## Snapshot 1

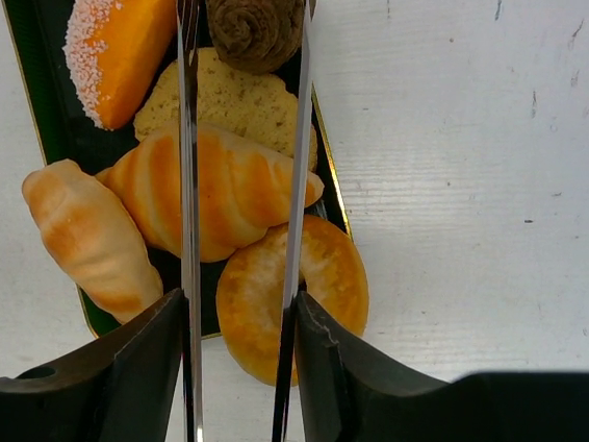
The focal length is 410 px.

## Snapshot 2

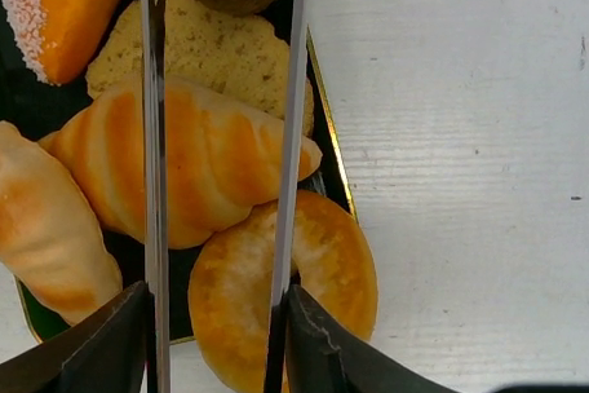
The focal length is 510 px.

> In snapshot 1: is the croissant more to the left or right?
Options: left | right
left
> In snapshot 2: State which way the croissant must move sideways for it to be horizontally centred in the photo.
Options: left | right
right
